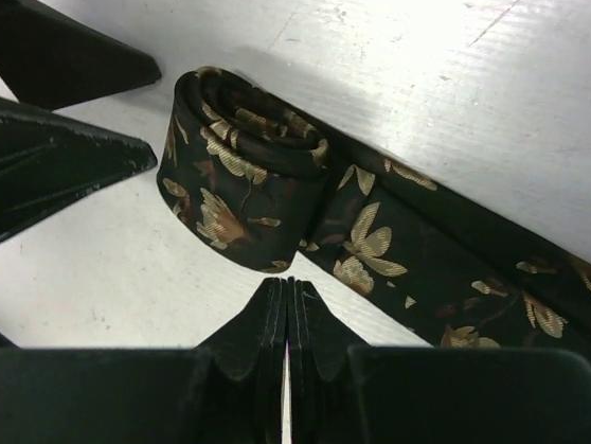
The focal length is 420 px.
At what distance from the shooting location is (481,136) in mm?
160

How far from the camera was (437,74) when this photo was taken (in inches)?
6.30

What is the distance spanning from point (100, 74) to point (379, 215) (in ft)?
0.535

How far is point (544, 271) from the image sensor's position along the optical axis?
160mm

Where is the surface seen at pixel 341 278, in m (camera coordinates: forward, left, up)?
(0.203, -0.022, -0.027)

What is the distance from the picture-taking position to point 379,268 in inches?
7.43

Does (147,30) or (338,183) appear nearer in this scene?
(338,183)

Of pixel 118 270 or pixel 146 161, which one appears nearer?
pixel 146 161

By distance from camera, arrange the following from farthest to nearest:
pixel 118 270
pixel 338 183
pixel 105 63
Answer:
pixel 118 270 → pixel 105 63 → pixel 338 183

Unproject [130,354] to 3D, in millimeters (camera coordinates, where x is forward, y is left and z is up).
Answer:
(32, 13, -10)

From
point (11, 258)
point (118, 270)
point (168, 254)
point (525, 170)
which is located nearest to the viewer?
point (525, 170)

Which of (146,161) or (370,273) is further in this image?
(370,273)

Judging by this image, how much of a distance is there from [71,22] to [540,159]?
0.219 m

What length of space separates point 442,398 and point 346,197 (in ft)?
0.512

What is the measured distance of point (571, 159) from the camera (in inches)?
5.84

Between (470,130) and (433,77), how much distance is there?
0.025m

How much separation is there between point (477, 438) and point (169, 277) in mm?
268

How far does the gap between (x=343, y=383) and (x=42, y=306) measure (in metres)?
0.427

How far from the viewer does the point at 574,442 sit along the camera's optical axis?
0.028 meters

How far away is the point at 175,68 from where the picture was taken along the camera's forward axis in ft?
0.719

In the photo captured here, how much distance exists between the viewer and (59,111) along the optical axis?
27.5cm

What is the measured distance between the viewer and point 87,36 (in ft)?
0.664

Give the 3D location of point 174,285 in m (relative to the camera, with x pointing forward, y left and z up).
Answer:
(0.279, 0.081, -0.043)
